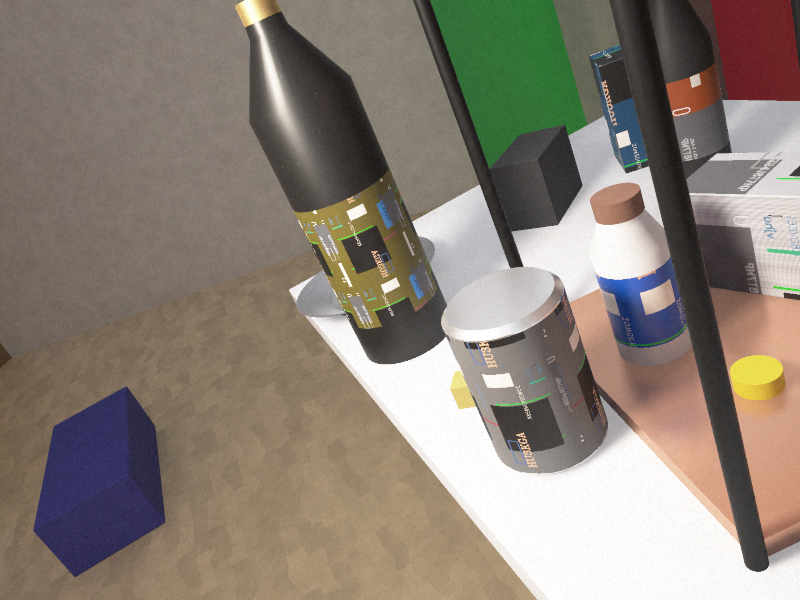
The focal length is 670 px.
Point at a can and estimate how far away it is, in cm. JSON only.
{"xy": [527, 369], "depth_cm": 36.5}
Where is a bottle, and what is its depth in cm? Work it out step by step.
Position in the image: (637, 278)
Edge pixels: (612, 185), (657, 364)
Size in the image = sqrt((657 - 612)^2 + (364 - 185)^2) = 185 px
Actual size: about 12.0 cm
Depth = focal length * actual size / size in the image = 670 * 12.0 / 185 = 43.5 cm
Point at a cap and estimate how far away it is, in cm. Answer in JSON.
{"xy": [757, 377], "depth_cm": 37.4}
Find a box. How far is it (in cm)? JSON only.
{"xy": [537, 178], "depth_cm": 68.1}
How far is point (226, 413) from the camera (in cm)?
241.4
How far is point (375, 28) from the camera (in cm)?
305.4
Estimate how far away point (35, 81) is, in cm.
327.9
